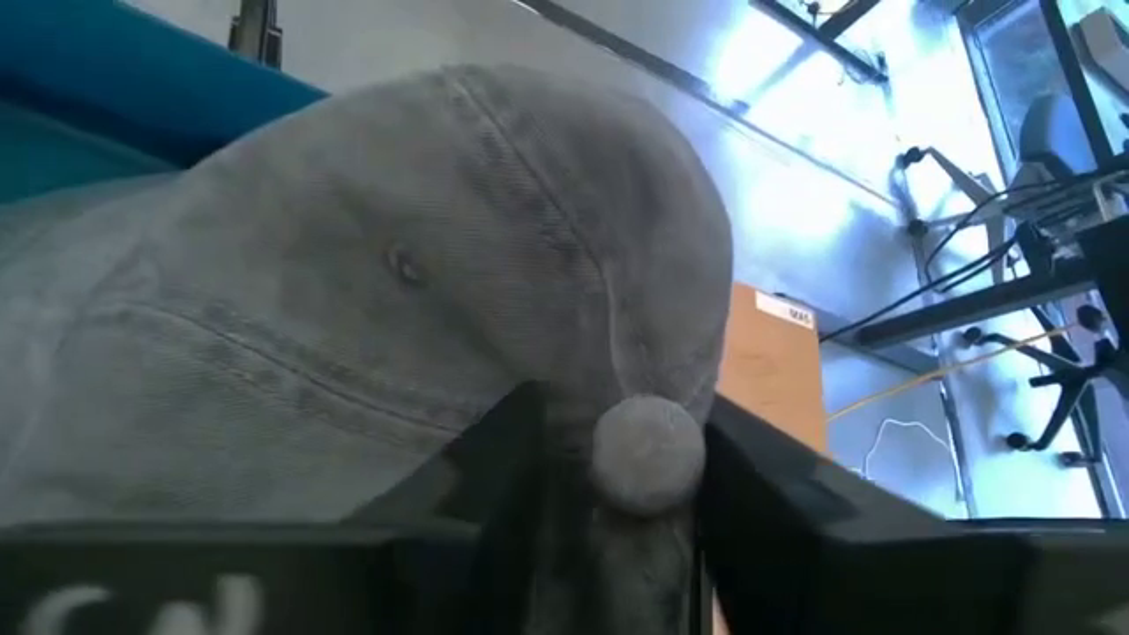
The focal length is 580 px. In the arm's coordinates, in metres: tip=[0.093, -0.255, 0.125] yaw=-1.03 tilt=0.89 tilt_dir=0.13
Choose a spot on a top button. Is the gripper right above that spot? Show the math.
Top button: pixel (648, 443)
Going straight down, the gripper lands at: (620, 415)
Error right in the picture ≈ -0.011 m, after correcting for the viewing angle (in raw pixels, the point is right of the landing spot)
Error up in the picture ≈ -0.011 m
Picture right, in the arm's axes = (cos(yaw), sin(yaw)) = (cos(-1.03), sin(-1.03)) = (0.515, -0.857)
Picture up, in the arm's axes = (-sin(yaw), cos(yaw)) = (0.857, 0.515)
Move = error right × picture right + error up × picture up = -0.011 × (0.515, -0.857) + (-0.011) × (0.857, 0.515) = (-0.015, 0.004) m
Target = tip + move = (0.093, -0.255) + (-0.015, 0.004) = (0.078, -0.251) m
Distance to move = √((-0.015)² + 0.004²) = 0.016 m
Lined up (within 0.02 m)? 0.016 < 0.02, so yes
